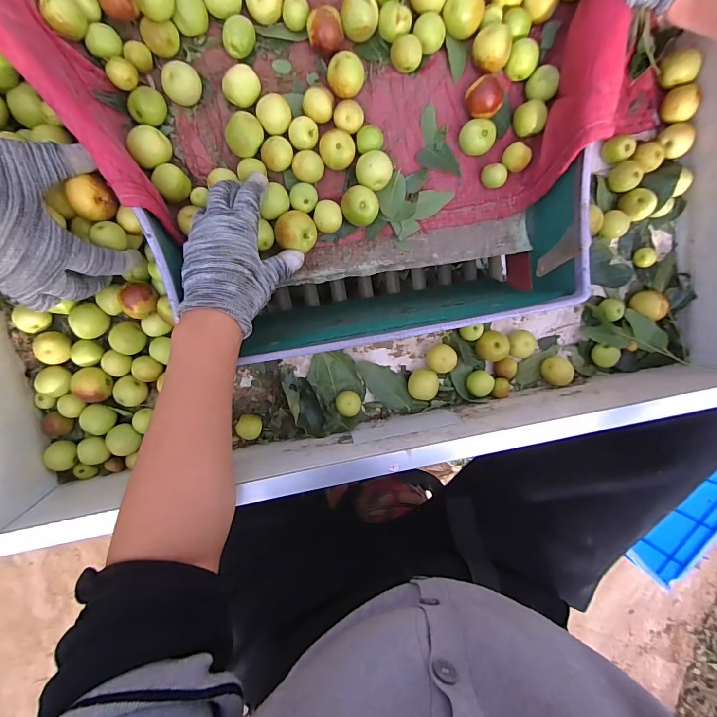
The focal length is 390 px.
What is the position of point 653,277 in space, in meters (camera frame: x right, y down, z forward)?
(0.365, -0.100, 0.478)

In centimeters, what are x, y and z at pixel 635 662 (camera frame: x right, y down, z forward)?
(96.4, 105.9, 134.7)

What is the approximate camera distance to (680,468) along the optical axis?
0.407 meters

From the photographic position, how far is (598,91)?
1.124 ft

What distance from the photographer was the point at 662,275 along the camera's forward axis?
1.566 feet

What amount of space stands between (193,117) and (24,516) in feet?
1.349

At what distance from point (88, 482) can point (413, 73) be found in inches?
21.84

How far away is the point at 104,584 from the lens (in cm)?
27.3

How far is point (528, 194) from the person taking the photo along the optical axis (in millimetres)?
427

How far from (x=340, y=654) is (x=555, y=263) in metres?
0.398

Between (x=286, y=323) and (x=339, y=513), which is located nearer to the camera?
(x=286, y=323)

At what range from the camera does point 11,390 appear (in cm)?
37.0

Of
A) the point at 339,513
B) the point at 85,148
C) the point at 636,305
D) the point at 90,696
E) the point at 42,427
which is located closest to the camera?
the point at 90,696

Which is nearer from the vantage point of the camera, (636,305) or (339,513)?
(636,305)

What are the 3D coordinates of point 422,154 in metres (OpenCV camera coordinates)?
(0.068, -0.218, 0.414)

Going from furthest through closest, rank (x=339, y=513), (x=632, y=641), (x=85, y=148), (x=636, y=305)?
1. (x=632, y=641)
2. (x=339, y=513)
3. (x=636, y=305)
4. (x=85, y=148)

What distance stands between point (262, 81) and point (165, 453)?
0.355 metres

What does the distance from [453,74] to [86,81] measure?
1.137 ft

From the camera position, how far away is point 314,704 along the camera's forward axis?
0.225m

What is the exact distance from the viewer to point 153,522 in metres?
0.277

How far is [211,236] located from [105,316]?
173 mm

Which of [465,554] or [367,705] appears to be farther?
[465,554]

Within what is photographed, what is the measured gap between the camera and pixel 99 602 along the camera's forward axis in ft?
0.879
